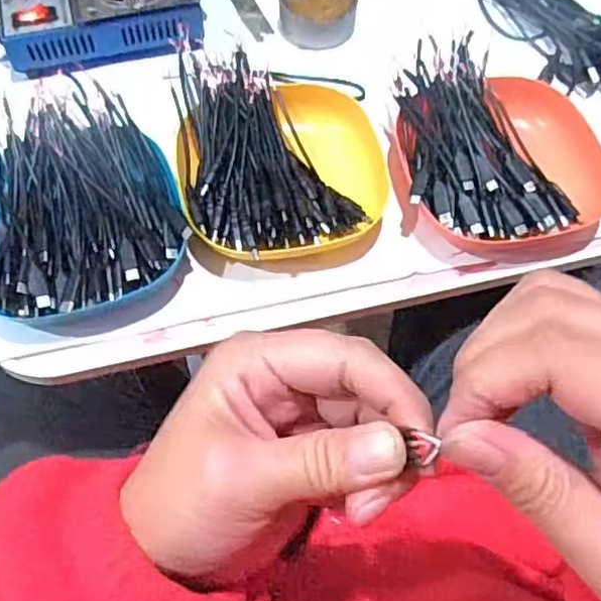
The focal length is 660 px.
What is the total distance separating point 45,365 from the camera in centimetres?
40.8

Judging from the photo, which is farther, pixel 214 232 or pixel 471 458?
pixel 214 232

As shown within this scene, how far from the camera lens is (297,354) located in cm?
21.7

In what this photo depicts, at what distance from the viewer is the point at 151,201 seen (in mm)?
432

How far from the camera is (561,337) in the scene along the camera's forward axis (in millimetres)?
177

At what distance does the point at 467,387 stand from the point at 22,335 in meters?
0.320

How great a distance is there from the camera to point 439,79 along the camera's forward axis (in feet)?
1.509

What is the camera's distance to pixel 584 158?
17.93 inches

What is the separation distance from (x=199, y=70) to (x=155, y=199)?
0.103 metres

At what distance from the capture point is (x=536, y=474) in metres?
0.188

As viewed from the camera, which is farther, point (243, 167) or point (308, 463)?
point (243, 167)

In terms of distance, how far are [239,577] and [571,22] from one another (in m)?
0.503

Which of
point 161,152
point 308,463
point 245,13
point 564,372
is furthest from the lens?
point 245,13

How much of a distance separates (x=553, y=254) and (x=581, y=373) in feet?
0.948

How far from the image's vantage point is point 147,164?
44.0 cm

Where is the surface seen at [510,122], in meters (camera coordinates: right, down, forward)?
(0.151, -0.128, 0.473)

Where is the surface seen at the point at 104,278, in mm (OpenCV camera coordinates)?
(-121, -13, 406)

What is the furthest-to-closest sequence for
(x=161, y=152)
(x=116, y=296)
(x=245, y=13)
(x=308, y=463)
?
(x=245, y=13)
(x=161, y=152)
(x=116, y=296)
(x=308, y=463)

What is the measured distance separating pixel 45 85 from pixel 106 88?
0.040 m

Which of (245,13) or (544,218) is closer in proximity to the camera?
(544,218)

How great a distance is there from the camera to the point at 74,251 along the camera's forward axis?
413 millimetres

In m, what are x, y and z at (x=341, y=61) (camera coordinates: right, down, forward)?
(0.033, -0.193, 0.530)

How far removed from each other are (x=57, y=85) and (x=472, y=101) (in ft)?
0.938
